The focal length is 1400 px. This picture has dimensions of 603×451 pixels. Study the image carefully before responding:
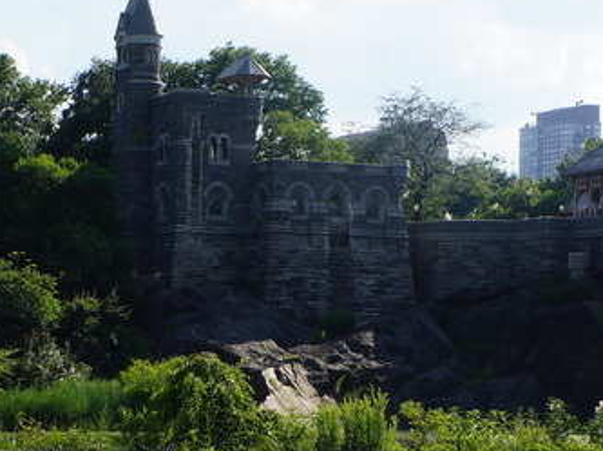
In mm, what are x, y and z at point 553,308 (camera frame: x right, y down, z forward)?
(9294, 3076, 52070)

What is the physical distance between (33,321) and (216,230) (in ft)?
34.1

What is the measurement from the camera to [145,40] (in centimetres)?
5689

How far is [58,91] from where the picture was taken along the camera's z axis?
68.7 meters

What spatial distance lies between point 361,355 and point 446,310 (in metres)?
6.71

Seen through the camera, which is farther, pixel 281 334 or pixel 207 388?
pixel 281 334

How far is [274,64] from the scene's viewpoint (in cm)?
7826

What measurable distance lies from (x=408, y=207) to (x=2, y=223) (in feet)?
85.8

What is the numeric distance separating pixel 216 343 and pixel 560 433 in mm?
27046

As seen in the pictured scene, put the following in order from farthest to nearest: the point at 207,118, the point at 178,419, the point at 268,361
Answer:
1. the point at 207,118
2. the point at 268,361
3. the point at 178,419

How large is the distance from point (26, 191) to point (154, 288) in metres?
6.17

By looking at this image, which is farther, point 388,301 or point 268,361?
point 388,301

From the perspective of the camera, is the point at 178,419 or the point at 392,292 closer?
the point at 178,419

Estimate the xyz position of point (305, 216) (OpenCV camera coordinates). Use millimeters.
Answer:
(139, -352, 54542)

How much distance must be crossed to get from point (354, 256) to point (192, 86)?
20346mm

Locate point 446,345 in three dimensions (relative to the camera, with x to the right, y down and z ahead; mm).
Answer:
(5383, 4443, 52346)

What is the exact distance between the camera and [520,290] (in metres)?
54.6

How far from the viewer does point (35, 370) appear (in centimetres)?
4290

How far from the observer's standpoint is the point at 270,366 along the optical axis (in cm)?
4479

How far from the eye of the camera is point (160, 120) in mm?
55109

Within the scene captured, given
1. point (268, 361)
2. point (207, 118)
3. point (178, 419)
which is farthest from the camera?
point (207, 118)

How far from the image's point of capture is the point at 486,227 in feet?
183

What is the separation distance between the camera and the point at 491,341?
173 feet
